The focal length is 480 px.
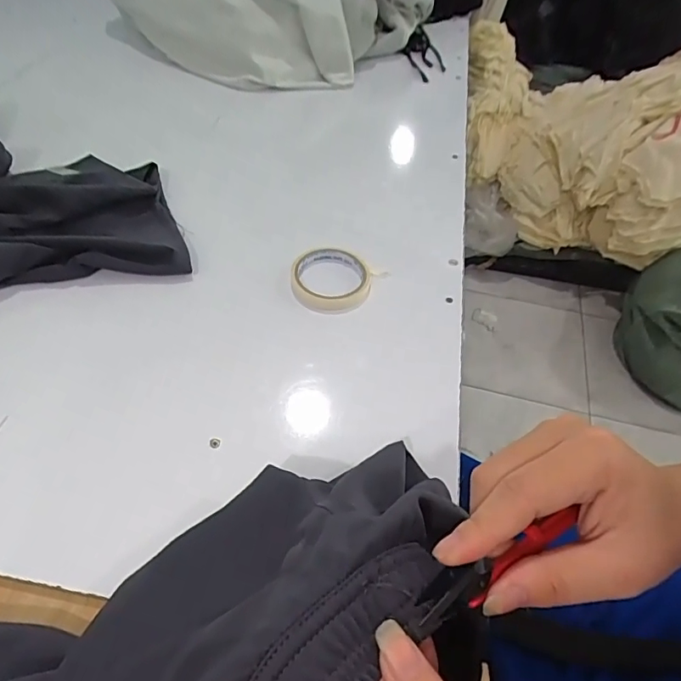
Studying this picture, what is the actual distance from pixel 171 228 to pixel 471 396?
102.9 cm

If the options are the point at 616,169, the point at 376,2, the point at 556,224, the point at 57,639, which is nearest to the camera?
the point at 57,639

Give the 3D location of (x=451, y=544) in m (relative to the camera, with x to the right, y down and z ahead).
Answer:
(0.045, 0.083, 0.197)

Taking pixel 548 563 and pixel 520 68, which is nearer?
pixel 548 563

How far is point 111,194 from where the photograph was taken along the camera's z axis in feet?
1.981

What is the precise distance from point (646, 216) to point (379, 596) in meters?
1.490

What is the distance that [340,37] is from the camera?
2.872ft

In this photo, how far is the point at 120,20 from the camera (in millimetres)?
1002

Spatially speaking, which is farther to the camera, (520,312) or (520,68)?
(520,68)

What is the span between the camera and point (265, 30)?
0.834 m

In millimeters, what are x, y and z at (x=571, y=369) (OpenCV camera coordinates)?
(682, 86, 1427)

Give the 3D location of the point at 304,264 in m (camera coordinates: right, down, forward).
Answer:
(-0.042, -0.089, 0.570)

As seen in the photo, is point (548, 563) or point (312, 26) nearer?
point (548, 563)

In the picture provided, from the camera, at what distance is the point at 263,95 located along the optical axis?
34.95 inches

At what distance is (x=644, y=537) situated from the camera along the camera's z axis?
0.650ft

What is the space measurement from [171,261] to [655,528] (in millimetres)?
503

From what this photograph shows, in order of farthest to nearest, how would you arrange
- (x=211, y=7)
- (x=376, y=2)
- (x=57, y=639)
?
(x=376, y=2) → (x=211, y=7) → (x=57, y=639)

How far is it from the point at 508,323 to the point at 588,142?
0.569 metres

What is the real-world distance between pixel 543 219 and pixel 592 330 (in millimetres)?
391

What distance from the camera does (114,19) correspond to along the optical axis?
1.017 metres

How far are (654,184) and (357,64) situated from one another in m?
0.867

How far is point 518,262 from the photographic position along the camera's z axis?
168.8 centimetres

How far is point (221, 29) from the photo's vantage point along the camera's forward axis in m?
0.838
